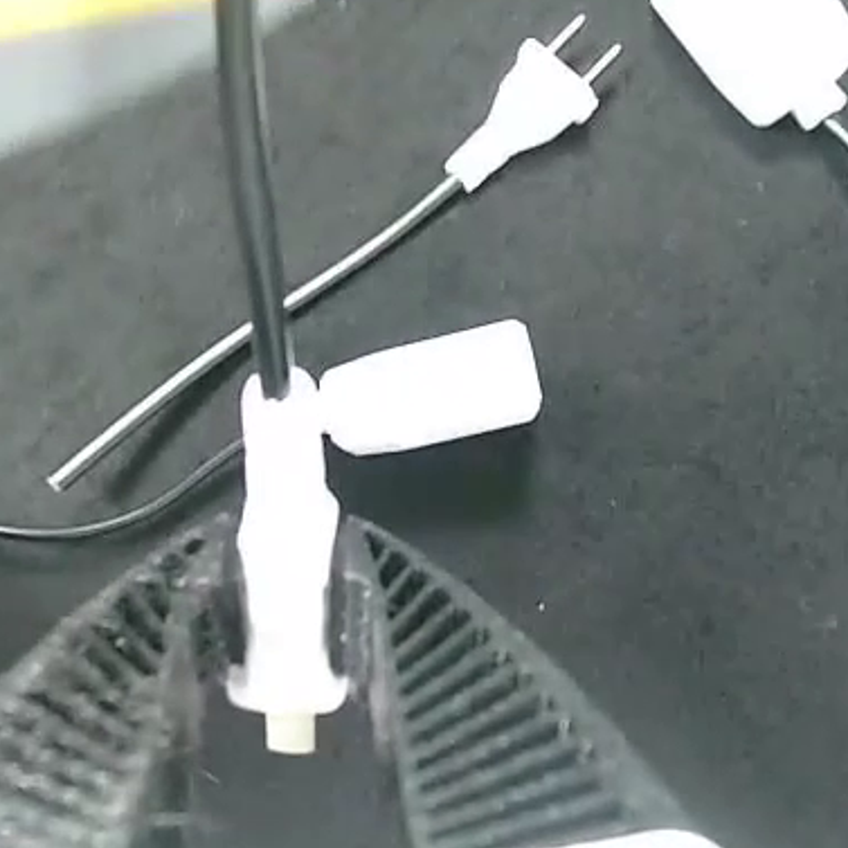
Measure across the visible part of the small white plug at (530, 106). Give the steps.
Physical span ≈ 2.0 cm
Endpoints: (500, 87), (566, 130)
Span in pixels = sqrt((566 - 500)^2 + (130 - 87)^2) = 79 px
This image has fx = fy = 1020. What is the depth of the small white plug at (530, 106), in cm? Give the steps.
Depth = focal length * physical span / span in pixels = 1020 * 2.0 / 79 = 25.8 cm
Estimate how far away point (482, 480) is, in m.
0.25
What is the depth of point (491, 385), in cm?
22.8
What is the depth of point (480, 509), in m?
0.25
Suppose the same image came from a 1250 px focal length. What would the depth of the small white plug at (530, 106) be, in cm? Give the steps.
Depth = focal length * physical span / span in pixels = 1250 * 2.0 / 79 = 31.6 cm
